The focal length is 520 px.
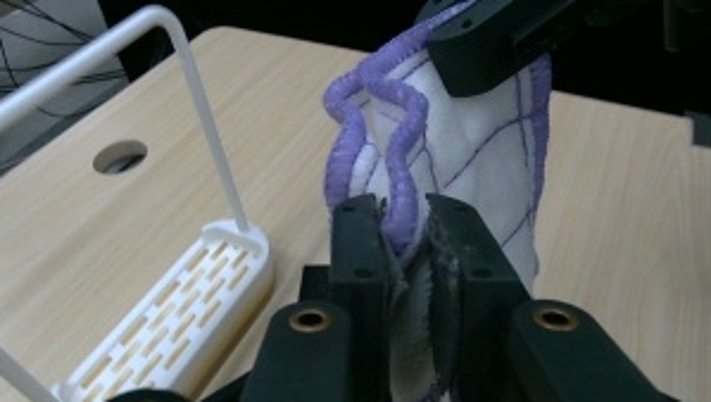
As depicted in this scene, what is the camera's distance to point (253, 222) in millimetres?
405

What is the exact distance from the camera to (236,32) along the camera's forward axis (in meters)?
0.640

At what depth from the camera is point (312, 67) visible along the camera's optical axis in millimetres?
566

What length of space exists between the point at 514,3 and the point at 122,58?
4.977ft

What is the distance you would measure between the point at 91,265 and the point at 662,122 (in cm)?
49.5

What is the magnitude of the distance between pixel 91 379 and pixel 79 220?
161mm

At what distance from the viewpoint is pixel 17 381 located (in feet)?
0.751

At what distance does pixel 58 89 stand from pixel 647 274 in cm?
35.9

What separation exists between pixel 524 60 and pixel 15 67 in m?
2.199

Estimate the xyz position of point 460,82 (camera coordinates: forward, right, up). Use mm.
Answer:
(139, 28, 32)

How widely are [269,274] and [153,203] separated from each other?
5.58 inches

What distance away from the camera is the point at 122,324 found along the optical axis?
32.9 cm

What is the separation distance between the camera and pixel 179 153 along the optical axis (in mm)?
473

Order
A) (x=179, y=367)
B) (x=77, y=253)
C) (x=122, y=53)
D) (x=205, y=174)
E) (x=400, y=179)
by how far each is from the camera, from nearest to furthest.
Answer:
(x=400, y=179)
(x=179, y=367)
(x=77, y=253)
(x=205, y=174)
(x=122, y=53)

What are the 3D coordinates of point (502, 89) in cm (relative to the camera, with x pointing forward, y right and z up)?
(14.8, 4.2, 3.2)

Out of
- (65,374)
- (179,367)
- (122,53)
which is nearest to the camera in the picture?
(179,367)

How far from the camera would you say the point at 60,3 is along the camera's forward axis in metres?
2.007

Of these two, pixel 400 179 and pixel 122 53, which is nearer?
pixel 400 179

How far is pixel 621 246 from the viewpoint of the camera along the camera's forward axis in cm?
36.6

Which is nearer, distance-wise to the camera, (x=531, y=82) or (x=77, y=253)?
(x=531, y=82)

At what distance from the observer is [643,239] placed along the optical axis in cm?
37.0

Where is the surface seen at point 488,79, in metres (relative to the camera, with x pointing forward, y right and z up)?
(0.138, 0.036, 0.033)

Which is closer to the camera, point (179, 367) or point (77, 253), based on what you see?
point (179, 367)
